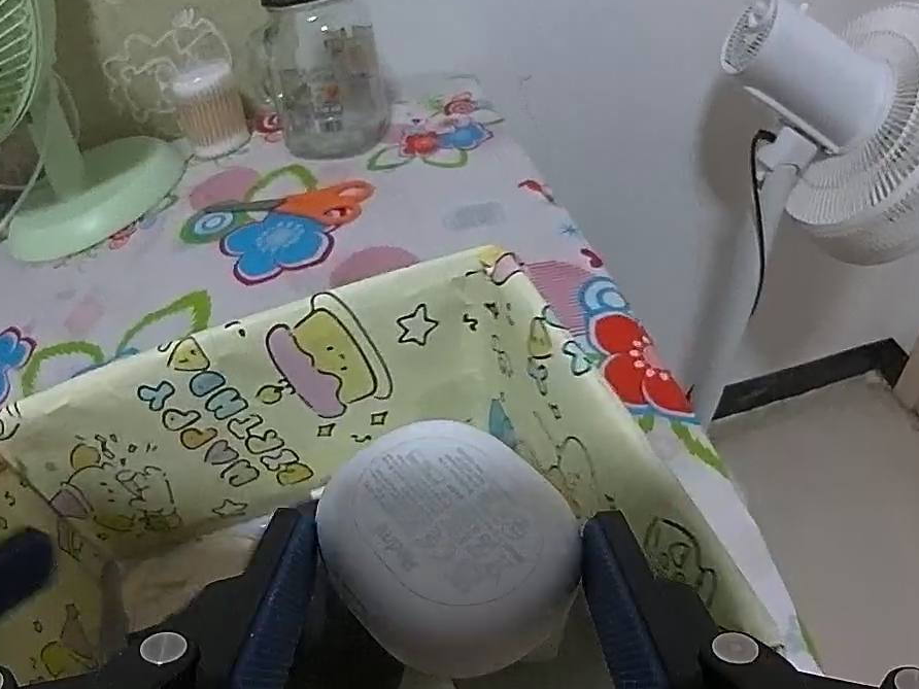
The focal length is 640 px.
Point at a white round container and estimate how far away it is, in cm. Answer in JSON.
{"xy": [449, 551], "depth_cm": 11.0}
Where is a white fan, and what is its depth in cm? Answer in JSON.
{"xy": [866, 134], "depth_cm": 46.6}
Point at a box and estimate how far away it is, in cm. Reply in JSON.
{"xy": [207, 422], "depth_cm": 19.6}
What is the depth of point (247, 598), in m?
0.089
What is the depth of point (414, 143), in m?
0.467
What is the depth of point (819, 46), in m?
0.435
